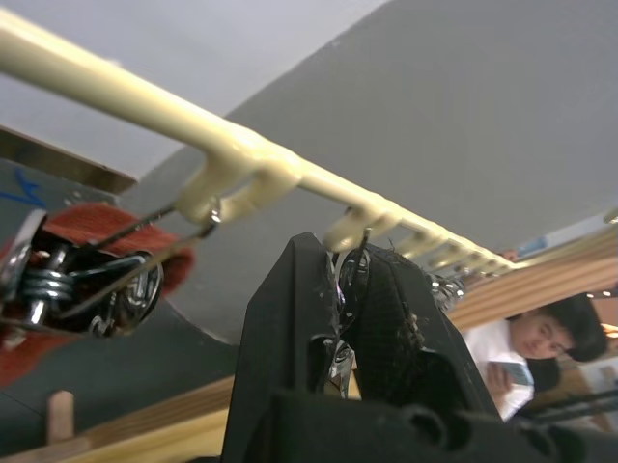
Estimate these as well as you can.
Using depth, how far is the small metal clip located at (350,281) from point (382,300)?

1.2 cm

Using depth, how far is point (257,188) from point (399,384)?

4.5 cm

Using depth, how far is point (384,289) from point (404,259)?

1.0 cm

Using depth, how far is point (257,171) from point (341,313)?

3.7 cm

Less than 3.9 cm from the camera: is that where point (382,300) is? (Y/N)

N

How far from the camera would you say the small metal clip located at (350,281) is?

8.6 cm

